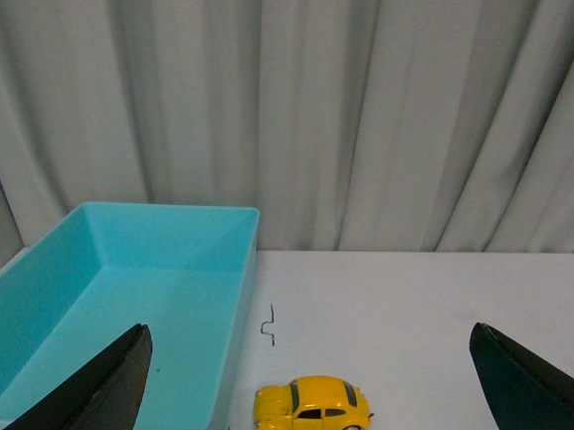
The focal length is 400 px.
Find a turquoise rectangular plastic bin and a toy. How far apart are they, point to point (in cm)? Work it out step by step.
Turquoise rectangular plastic bin: pixel (65, 293), depth ≈ 48.4 cm
Toy: pixel (316, 406), depth ≈ 33.7 cm
Difference across the image ≈ 30.1 cm
Depth difference = 48.4 - 33.7 = 14.7 cm
Distance = √(difference across the image² + depth difference²) = √(30.1² + 14.7²) = 33.5 cm
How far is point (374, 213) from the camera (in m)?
0.569
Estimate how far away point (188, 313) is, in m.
0.487
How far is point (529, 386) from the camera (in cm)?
8.0
